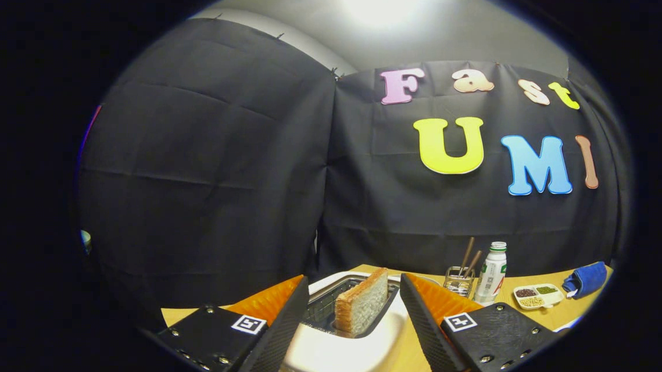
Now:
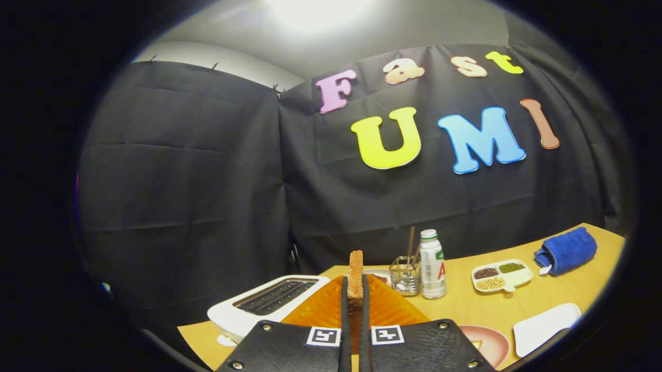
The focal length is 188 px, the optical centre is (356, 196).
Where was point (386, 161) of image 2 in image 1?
[446, 166]
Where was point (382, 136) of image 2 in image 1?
[445, 140]
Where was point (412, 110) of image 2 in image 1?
[480, 121]
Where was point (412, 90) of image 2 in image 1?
[480, 102]
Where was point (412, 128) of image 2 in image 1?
[477, 139]
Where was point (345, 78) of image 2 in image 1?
[412, 75]
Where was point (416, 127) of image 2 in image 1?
[481, 138]
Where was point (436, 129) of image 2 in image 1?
[498, 146]
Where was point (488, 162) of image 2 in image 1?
[540, 189]
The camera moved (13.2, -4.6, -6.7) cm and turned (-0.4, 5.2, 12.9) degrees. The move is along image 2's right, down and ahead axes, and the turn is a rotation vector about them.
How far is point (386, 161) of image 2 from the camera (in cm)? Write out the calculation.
In image 1: (446, 166)
Lens distortion: too large to triangulate
Estimated depth ≈ 79.7 cm
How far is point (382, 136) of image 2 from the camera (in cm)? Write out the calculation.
In image 1: (445, 140)
Lens distortion: too large to triangulate
Estimated depth ≈ 81.5 cm
